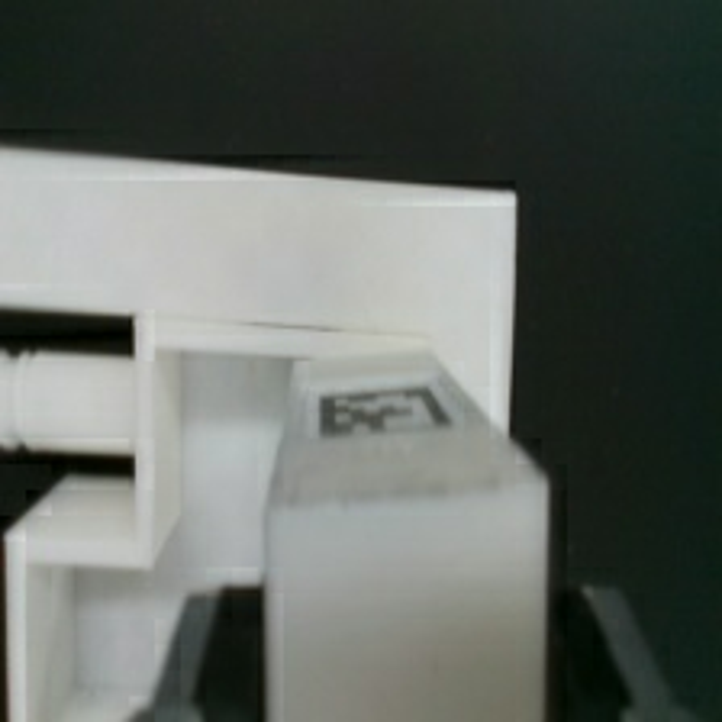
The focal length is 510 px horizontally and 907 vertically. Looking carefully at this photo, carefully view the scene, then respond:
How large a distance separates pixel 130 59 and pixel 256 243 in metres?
0.056

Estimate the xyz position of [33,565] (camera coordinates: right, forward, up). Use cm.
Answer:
(-8.5, 13.1, -3.0)

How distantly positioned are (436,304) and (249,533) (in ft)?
0.235

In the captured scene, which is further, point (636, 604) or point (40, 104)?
point (636, 604)

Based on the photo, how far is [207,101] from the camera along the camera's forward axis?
0.479ft

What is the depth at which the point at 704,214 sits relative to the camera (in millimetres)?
159

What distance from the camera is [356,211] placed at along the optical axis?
0.402 ft

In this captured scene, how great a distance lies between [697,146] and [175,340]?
0.156 metres

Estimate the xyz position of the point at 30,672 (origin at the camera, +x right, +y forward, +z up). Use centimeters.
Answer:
(-8.7, 13.2, -4.6)

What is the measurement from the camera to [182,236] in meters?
0.120

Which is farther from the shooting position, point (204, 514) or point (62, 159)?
point (204, 514)

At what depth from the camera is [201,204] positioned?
120 mm

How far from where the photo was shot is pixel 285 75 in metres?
0.147

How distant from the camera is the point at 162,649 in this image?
0.156 m

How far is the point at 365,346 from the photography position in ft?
0.413

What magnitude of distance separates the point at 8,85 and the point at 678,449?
8.26 inches

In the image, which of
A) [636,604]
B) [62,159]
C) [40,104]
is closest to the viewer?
[62,159]

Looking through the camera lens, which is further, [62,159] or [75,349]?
[75,349]

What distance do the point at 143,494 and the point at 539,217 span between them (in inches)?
4.73

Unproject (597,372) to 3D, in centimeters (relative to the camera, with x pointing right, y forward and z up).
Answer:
(7.3, 16.0, -0.3)

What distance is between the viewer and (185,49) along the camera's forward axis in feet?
0.475

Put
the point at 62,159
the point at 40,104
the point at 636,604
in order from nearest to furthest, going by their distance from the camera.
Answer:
the point at 62,159 → the point at 40,104 → the point at 636,604

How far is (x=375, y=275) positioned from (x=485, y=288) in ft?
0.090
